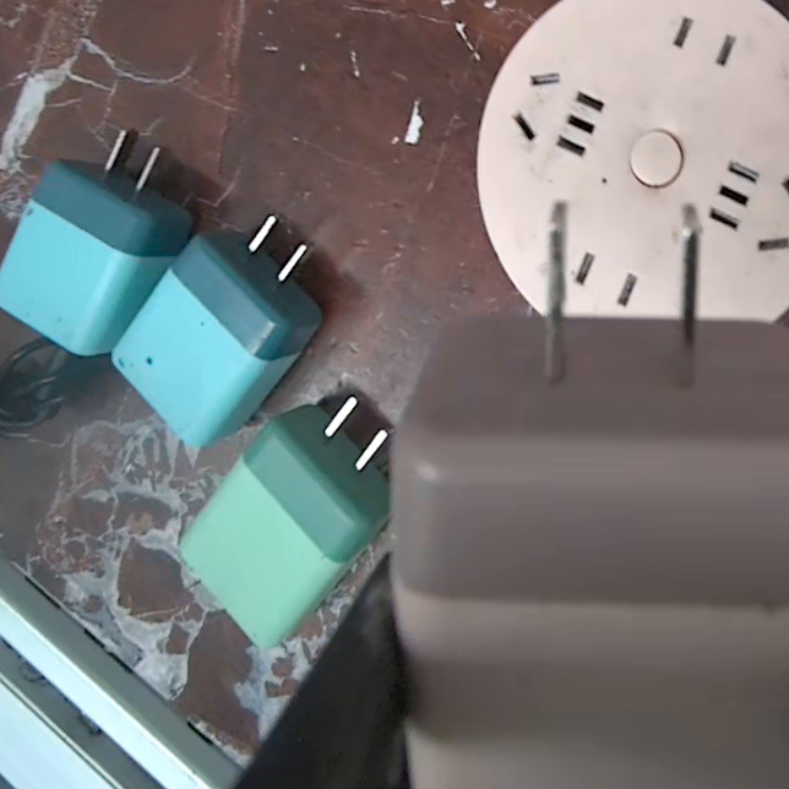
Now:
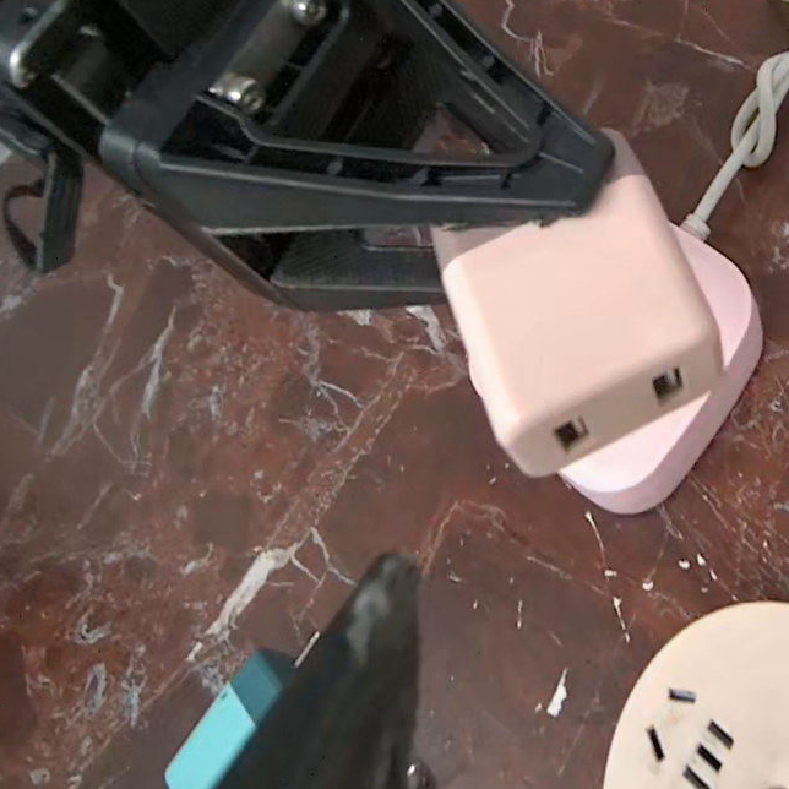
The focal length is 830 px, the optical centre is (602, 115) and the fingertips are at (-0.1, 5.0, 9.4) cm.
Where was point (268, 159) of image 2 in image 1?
out of view
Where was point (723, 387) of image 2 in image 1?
out of view
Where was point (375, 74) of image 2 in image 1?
out of view
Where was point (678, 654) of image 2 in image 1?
[534, 45]
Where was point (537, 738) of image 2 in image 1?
[399, 166]
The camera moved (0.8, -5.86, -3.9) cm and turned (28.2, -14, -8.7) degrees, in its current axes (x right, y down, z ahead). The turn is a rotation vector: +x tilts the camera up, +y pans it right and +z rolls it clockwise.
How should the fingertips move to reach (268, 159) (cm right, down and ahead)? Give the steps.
Match in image 1: out of view, so can't triangulate
Depth by eye ≈ 15.0 cm
Right of the camera = (x − centre x) × depth / focal length = (268 − 602) × 15.0 / 830 = -6.0 cm
Down from the camera = (y − centre y) × depth / focal length = (159 − 115) × 15.0 / 830 = 0.8 cm
Offset = (right, down, depth) − fingertips = (-6.0, 0.8, 15.0) − (-0.1, 5.0, 9.4) = (-5.9, -4.2, 5.6) cm
If I closed now, would that point be between the fingertips? no
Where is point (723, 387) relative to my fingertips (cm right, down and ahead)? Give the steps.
Match in image 1: out of view, so can't triangulate
Depth by eye ≈ 30.4 cm
Right of the camera ≈ 4.4 cm
Down from the camera ≈ 9.3 cm
Offset = (right, down, depth) − fingertips = (4.4, 9.3, 30.4) − (-0.1, 5.0, 9.4) = (4.5, 4.3, 21.0) cm
If I closed now, would that point be between the fingertips? no
